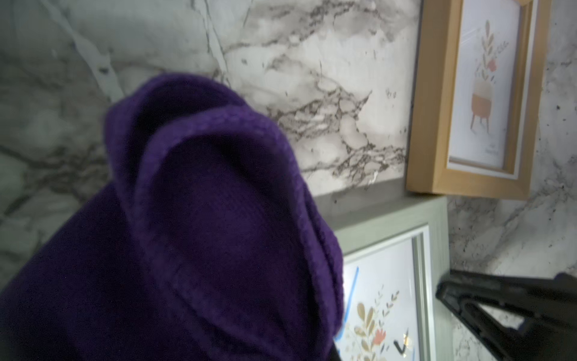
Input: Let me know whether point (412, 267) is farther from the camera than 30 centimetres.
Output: no
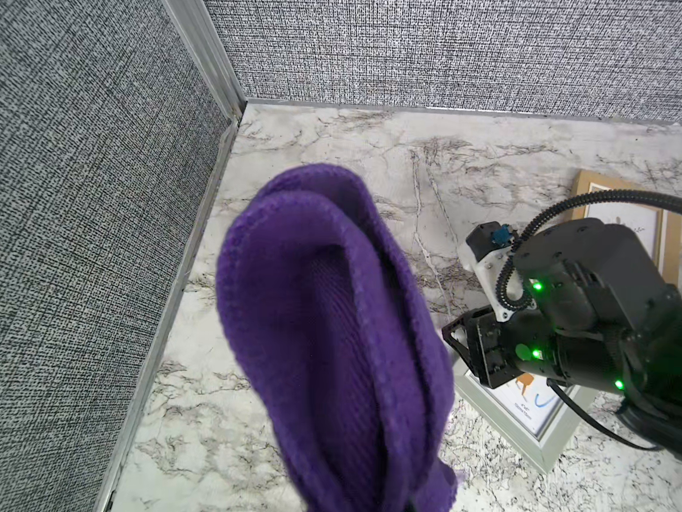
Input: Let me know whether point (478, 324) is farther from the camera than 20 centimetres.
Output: yes
